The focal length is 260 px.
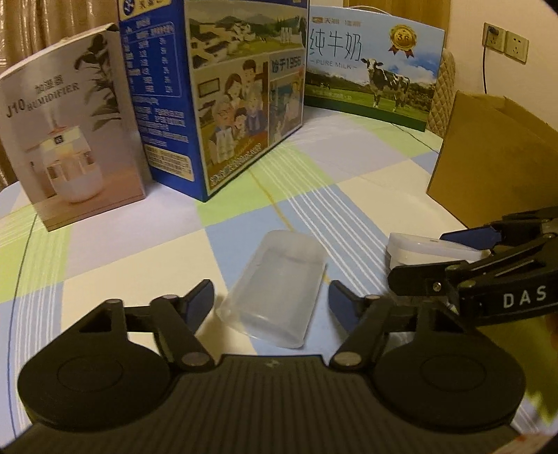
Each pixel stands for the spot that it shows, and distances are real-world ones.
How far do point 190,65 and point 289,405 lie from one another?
8.06 inches

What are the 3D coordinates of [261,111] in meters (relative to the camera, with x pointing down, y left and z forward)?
(-0.121, 0.012, 0.268)

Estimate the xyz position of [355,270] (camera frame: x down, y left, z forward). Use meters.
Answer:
(0.038, -0.065, 0.191)

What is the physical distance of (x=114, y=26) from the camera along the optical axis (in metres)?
0.15

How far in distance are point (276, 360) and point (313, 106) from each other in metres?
0.47

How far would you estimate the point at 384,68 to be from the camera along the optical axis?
1.161 ft

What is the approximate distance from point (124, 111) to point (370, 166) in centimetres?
28.0

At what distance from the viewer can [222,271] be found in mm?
191

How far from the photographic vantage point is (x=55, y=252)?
0.19 meters

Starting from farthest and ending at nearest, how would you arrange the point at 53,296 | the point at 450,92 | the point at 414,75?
the point at 450,92
the point at 414,75
the point at 53,296

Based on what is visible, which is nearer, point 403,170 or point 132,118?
point 132,118

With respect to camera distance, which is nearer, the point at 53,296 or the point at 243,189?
the point at 53,296

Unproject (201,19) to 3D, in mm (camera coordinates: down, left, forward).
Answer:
(-151, 53, 147)

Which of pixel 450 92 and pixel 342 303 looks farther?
pixel 450 92

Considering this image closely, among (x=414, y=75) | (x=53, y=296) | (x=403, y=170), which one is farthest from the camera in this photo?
(x=414, y=75)

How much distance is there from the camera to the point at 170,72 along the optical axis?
16.6cm

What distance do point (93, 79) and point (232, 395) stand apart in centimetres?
23.4

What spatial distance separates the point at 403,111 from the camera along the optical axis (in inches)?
15.27

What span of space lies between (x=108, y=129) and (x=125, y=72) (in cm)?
5.4

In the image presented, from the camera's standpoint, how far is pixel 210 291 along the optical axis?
0.14m

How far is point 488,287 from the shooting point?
69mm

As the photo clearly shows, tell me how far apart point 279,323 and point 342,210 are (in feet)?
0.48

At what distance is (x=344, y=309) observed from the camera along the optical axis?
4.75 inches
